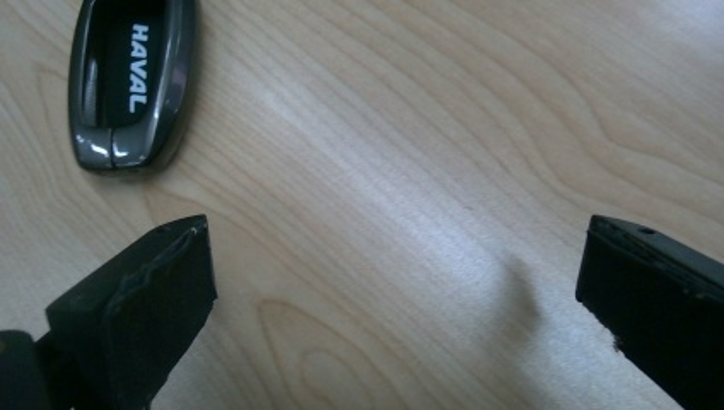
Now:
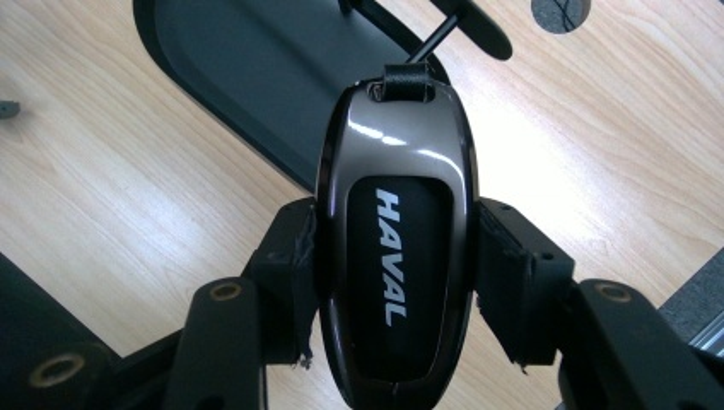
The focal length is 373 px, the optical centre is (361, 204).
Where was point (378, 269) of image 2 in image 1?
moved
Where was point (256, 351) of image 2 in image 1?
on the gripper
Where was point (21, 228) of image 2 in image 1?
out of view
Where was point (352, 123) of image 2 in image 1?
moved
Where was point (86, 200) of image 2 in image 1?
out of view
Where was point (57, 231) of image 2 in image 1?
out of view
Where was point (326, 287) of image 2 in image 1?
moved
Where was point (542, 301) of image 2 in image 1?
on the gripper
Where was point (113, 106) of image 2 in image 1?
out of view
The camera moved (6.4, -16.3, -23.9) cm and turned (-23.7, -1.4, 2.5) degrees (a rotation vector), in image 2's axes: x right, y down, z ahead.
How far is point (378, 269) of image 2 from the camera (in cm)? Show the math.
In image 1: it moved, so can't triangulate
Depth by eye ≈ 9.6 cm
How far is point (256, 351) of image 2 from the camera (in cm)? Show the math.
In image 1: it moves with the camera, so can't triangulate
Depth by eye ≈ 5.5 cm
